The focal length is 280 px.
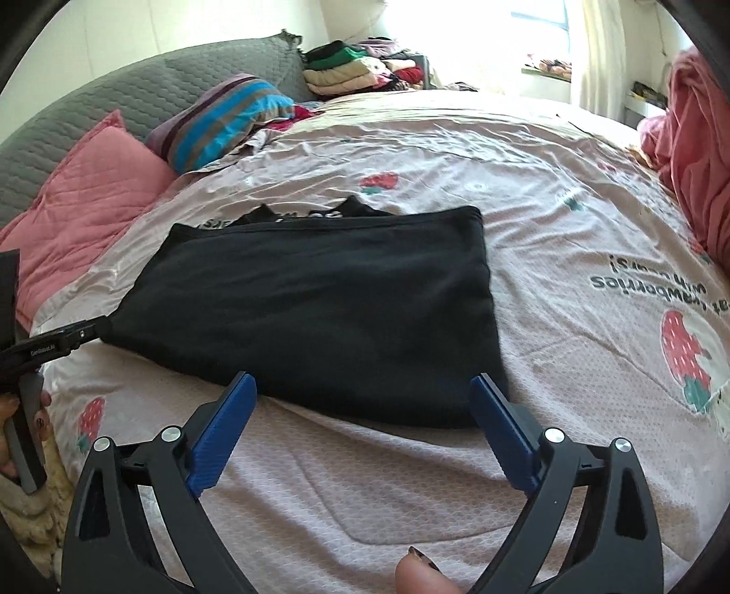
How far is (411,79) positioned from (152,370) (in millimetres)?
2323

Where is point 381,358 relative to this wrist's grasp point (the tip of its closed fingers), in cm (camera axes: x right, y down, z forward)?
(1.1, 0.1, 4.6)

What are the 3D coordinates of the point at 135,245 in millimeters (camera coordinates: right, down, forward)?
(-482, -115, 442)

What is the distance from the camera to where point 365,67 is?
133.5cm

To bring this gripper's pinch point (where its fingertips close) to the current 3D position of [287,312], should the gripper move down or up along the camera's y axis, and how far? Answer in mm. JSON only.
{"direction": "up", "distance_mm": 27}

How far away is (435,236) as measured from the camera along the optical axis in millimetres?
256

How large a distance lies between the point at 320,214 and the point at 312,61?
1.876 meters

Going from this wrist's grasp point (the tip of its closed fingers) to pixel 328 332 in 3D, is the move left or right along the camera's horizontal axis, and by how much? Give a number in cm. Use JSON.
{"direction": "left", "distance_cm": 2.5}

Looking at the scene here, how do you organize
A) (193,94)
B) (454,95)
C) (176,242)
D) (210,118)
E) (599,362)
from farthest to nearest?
(454,95), (193,94), (210,118), (176,242), (599,362)

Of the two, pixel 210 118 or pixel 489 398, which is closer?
pixel 489 398

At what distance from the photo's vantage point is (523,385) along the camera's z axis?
5.70 inches

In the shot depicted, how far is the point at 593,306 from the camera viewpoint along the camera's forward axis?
183 millimetres

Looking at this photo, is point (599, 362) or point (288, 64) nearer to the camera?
point (599, 362)

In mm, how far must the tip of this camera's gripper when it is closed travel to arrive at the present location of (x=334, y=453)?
58

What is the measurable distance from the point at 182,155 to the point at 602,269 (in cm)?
99.7

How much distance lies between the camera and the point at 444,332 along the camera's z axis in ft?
0.600

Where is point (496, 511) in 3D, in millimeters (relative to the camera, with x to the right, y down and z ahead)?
(70, 111, 103)

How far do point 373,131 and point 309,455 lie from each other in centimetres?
65.1

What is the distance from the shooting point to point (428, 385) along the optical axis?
0.159 metres

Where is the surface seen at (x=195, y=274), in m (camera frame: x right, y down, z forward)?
(-0.183, -0.028, 0.268)

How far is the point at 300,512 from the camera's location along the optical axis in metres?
0.118

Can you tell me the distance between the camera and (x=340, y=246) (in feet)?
0.915

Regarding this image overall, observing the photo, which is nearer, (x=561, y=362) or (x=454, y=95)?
(x=561, y=362)

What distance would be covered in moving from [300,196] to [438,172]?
21.9 centimetres

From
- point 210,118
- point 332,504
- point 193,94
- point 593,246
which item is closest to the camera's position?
point 332,504

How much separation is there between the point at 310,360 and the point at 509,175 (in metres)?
0.398

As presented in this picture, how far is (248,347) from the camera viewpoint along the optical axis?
0.191 metres
